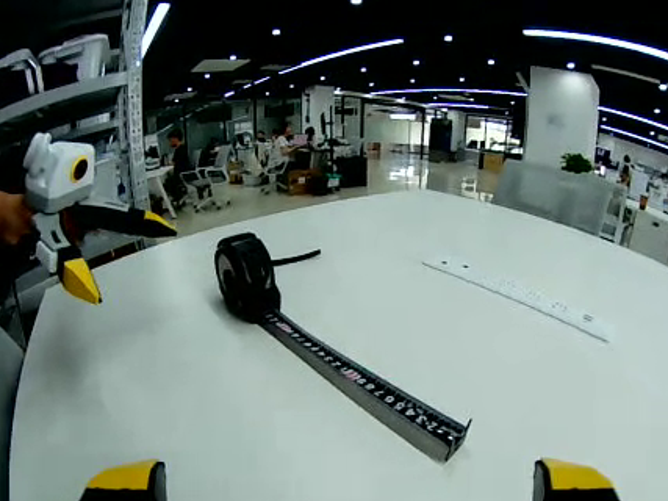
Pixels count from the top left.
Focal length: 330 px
- Compare the depth of the spot at 274,82 and the spot at 155,374; which is closer to the camera?
= spot at 155,374
- i need the depth for the spot at 282,147
[meters]
= 5.317
- Could you estimate how much farther the spot at 249,143 is from the camera than the spot at 513,406? [meters]
= 6.020
- i need the depth for the spot at 140,196
[meters]
= 1.001
- Can you tell how far the spot at 308,436 is from the camera? [meters]
= 0.204
